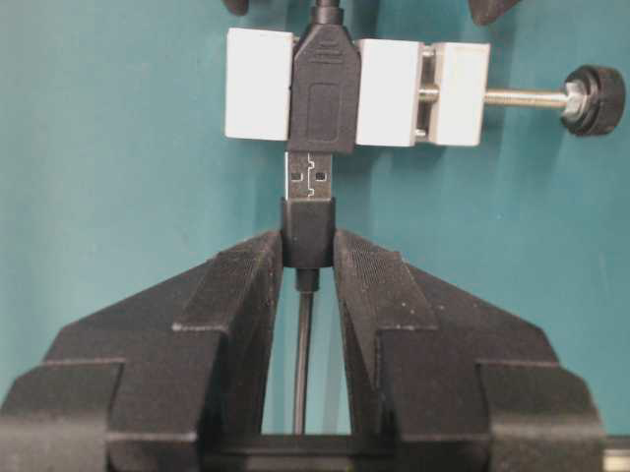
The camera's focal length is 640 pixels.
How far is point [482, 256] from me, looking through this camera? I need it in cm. 21.0 centimeters
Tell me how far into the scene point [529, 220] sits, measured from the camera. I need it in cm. 21.0 centimeters
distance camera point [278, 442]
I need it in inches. 3.1 inches
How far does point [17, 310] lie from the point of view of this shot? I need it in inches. 7.4 inches
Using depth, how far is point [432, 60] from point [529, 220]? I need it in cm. 6.7 centimeters
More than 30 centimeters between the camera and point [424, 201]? No
